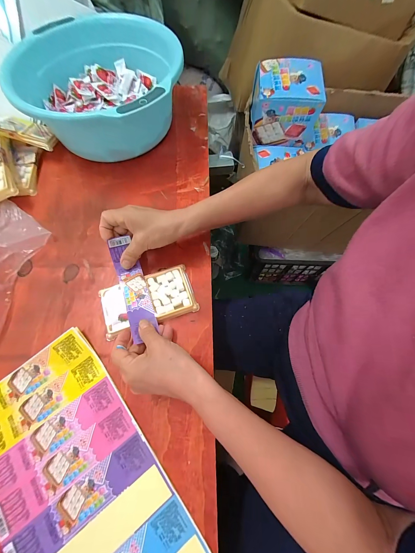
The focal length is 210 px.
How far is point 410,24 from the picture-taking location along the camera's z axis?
0.727 meters

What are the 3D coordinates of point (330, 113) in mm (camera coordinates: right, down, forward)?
(384, -508, 708)

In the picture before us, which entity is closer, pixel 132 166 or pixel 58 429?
pixel 58 429

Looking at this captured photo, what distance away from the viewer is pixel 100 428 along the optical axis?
259 mm

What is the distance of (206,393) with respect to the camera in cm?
21.5

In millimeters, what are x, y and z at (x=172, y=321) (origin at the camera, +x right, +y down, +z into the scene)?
(-53, 69, 317)

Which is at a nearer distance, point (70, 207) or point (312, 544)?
point (312, 544)

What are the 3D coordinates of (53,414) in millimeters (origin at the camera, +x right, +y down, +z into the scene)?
(-199, 179, 264)

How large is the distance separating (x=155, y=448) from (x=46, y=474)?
127mm

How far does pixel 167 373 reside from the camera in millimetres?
223

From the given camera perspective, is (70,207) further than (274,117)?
No

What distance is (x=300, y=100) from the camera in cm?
56.1

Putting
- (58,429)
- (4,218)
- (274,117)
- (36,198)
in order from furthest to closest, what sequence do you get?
(274,117)
(36,198)
(4,218)
(58,429)

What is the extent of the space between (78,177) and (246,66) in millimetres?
793

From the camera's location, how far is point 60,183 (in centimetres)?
41.2

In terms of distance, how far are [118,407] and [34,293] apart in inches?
8.68

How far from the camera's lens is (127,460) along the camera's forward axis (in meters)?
0.245

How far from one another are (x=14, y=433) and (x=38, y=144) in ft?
1.563

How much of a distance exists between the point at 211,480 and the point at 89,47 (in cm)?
77.6

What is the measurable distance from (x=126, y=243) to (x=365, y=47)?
98.3 cm

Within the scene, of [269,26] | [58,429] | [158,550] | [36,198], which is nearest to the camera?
[158,550]

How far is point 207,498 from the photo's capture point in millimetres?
233

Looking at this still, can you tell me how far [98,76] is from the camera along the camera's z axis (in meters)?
0.473
